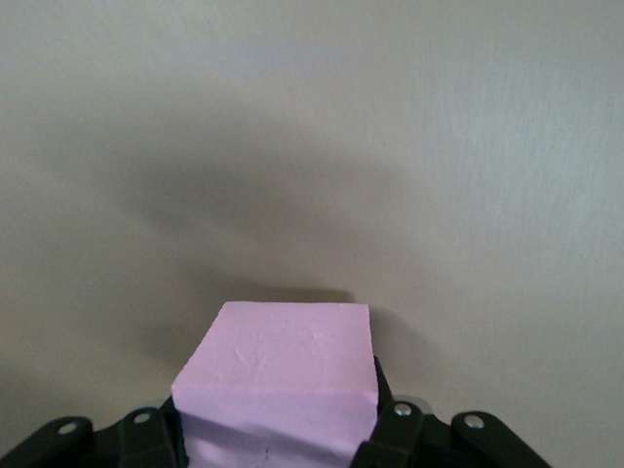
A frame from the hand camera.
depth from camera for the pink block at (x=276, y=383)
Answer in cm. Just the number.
11.2
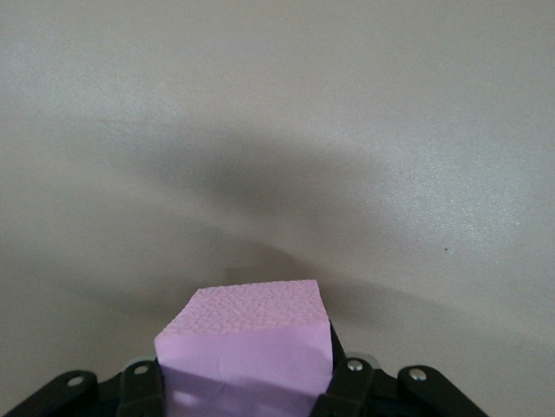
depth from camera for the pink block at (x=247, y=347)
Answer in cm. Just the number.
11.1
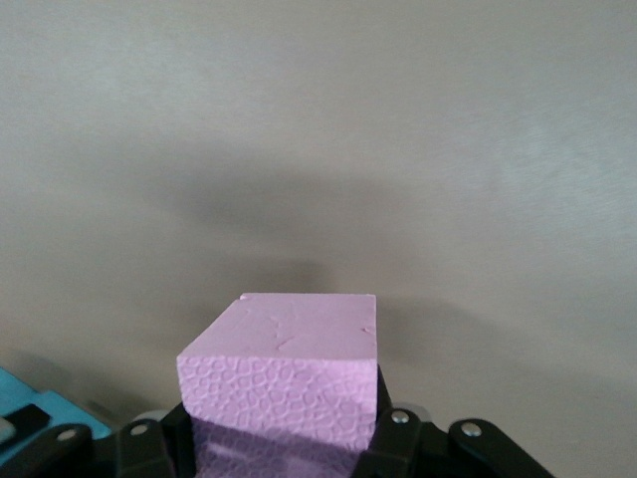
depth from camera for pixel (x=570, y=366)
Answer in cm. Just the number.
21.4
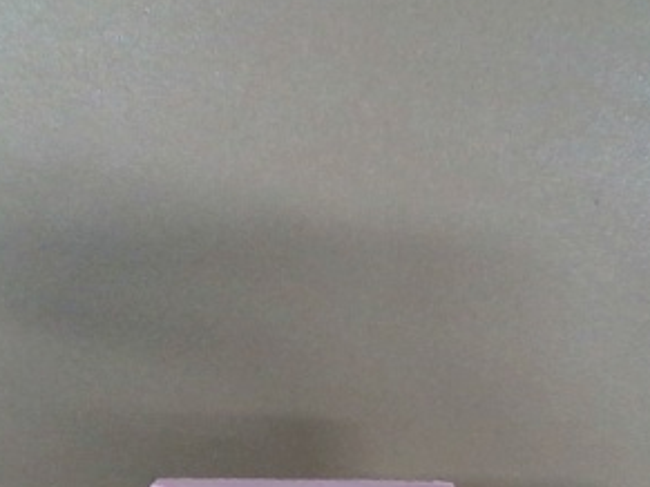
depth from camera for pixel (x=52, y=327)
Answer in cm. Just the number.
24.3
